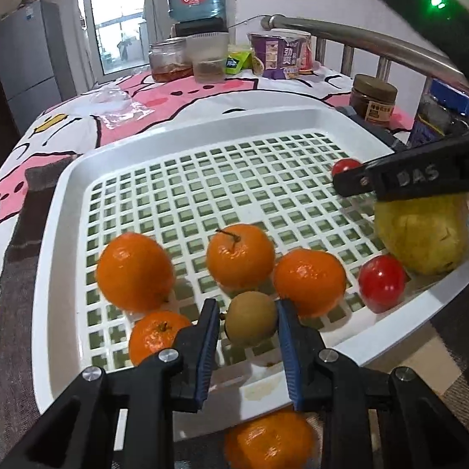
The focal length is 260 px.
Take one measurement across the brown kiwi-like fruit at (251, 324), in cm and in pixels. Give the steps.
Physical span: about 2.6 cm
Endpoints: (251, 291), (251, 346)
Span in pixels = 346 - 291 = 55 px
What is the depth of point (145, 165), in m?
0.24
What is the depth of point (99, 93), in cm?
47.4
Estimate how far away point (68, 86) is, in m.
1.60
